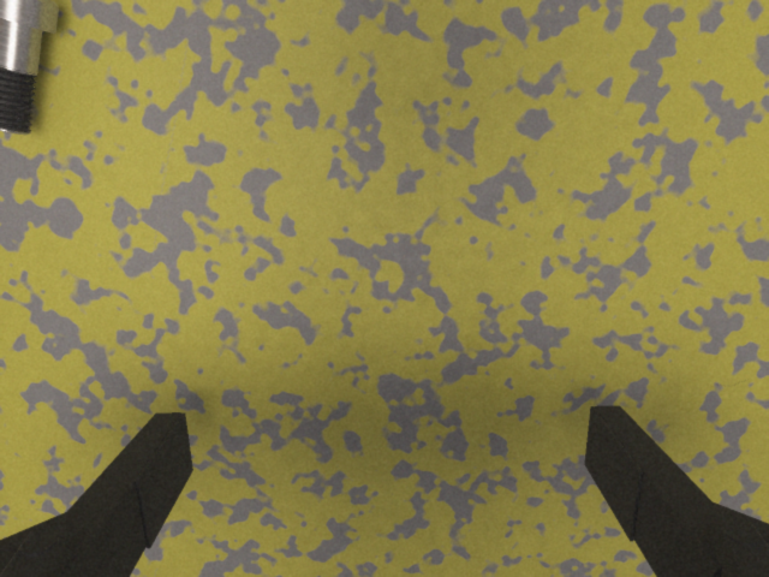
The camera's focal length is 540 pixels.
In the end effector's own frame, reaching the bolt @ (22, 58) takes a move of 0.073 meters to the left, 0.081 meters up and 0.008 meters forward.
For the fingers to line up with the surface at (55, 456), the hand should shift 0.089 meters to the left.
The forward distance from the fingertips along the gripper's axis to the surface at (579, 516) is 0.015 meters.
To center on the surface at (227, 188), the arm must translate left.
